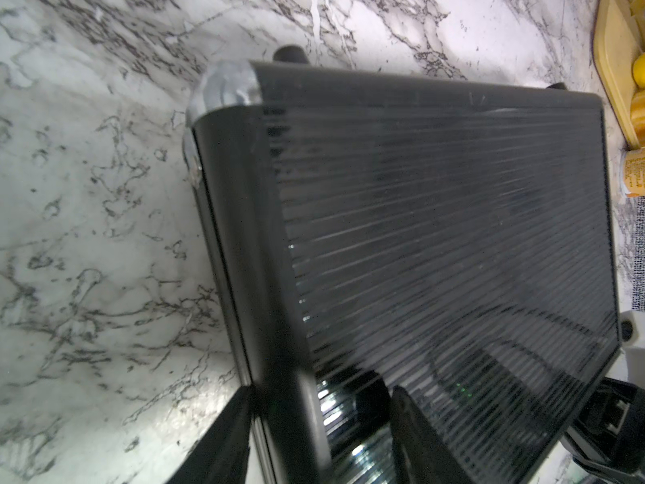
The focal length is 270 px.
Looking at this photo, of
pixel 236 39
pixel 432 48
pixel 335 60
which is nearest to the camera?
pixel 236 39

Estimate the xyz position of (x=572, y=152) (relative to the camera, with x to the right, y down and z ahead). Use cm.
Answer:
(15.8, -5.3, 17.8)

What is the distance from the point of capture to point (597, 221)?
19.7 cm

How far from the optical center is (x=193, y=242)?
111 millimetres

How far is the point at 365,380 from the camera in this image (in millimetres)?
83

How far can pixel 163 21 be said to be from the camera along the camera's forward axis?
0.350 ft

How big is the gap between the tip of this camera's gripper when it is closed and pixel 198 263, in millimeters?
67

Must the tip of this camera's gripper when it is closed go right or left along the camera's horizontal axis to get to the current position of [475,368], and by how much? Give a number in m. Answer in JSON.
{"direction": "right", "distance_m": 0.069}

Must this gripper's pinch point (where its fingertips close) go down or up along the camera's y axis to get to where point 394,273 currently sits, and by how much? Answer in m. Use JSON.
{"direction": "up", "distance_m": 0.041}

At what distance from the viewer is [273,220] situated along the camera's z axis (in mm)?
73

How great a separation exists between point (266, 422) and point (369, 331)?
1.53 inches

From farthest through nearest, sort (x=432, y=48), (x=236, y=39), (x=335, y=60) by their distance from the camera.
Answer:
1. (x=432, y=48)
2. (x=335, y=60)
3. (x=236, y=39)

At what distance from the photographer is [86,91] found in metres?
0.094

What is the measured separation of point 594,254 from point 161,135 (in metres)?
0.270

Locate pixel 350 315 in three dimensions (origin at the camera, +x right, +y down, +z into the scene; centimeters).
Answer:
(0.8, 2.1, 8.3)

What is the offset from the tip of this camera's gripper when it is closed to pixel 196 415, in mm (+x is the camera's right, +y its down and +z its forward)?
(-49, 17, 16)

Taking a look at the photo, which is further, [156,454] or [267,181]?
[156,454]

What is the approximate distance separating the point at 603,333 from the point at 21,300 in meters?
0.321

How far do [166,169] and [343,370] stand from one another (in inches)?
3.80

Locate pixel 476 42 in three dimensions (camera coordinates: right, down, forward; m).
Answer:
(0.121, -0.147, 0.219)

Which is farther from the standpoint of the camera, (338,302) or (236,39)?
(236,39)

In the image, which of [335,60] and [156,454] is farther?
[335,60]

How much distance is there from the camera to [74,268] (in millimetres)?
92

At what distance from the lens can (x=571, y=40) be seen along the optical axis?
30.9 centimetres

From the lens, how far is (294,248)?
0.075m

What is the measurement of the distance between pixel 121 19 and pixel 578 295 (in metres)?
0.275

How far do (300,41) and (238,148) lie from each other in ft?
0.331
